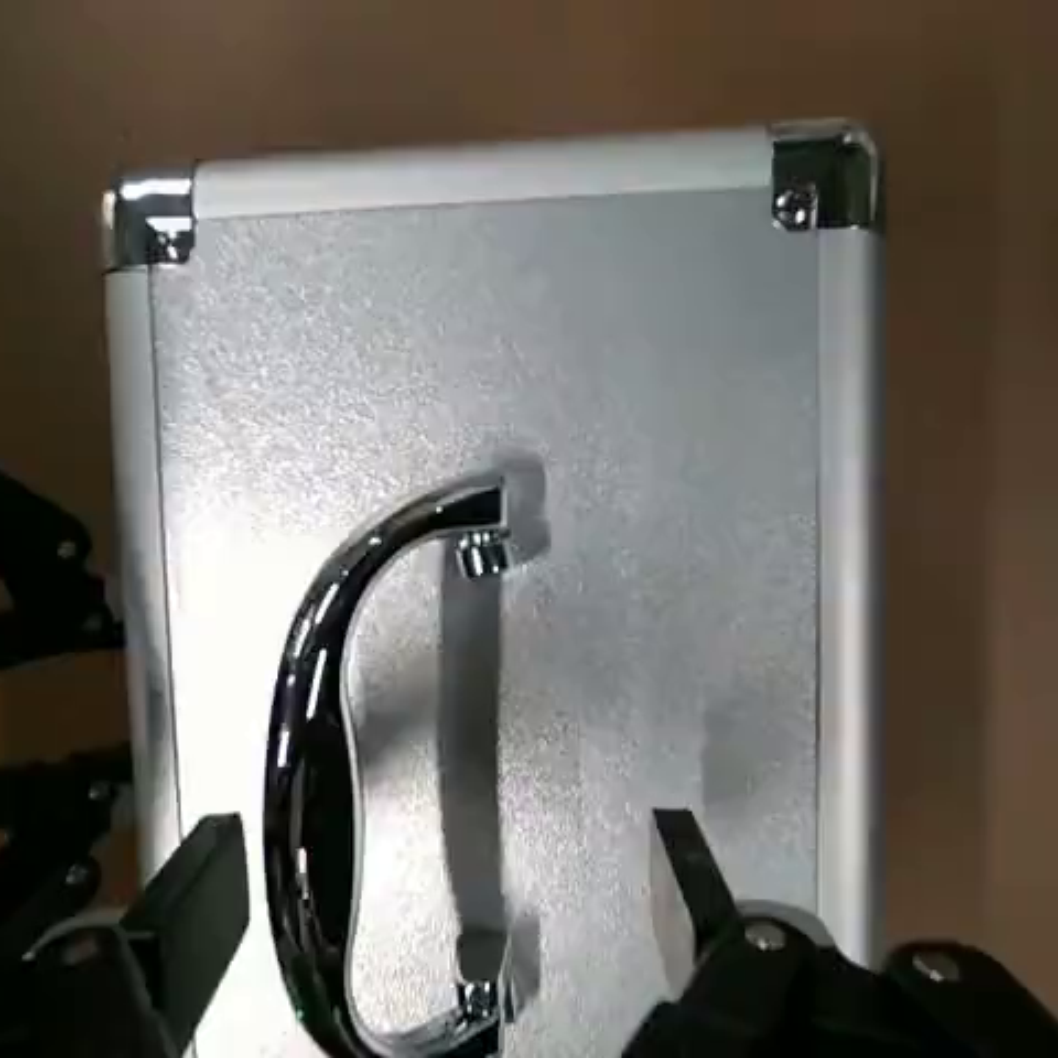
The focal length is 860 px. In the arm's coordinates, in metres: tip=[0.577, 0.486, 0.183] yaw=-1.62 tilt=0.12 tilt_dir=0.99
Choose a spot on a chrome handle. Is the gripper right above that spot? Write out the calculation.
Chrome handle: pixel (318, 748)
Going straight down, the gripper lands at: (470, 790)
Offset right in the image ~ -0.022 m
Offset up in the image ~ 0.017 m
Image right, in the arm's axes = (cos(yaw), sin(yaw)) = (cos(-1.62), sin(-1.62)) = (-0.049, -0.999)
Image up, in the arm's axes = (-sin(yaw), cos(yaw)) = (0.999, -0.049)
Move = offset right * image right + offset up * image up = -0.022 * (-0.049, -0.999) + 0.017 * (0.999, -0.049) = (0.018, 0.021) m
New position = tip + move = (0.577, 0.486) + (0.018, 0.021) = (0.595, 0.507) m
Distance to move = sqrt(0.018**2 + 0.021**2) = 0.028 m
Lined up (within 0.02 m)? 0.028 >= 0.02, so no
